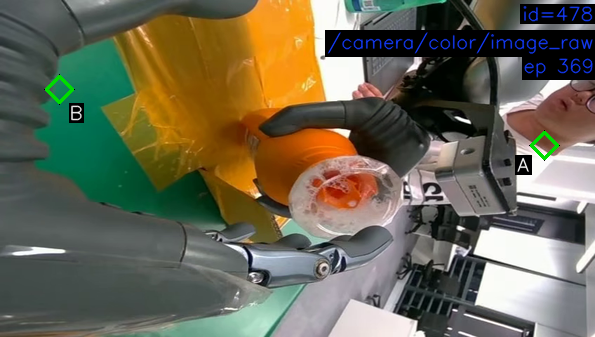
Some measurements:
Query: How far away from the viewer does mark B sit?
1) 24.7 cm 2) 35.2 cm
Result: 1)
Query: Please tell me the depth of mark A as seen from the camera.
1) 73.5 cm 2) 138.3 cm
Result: 1)
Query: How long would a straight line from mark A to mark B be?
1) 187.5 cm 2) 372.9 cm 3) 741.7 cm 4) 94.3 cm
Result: 4)
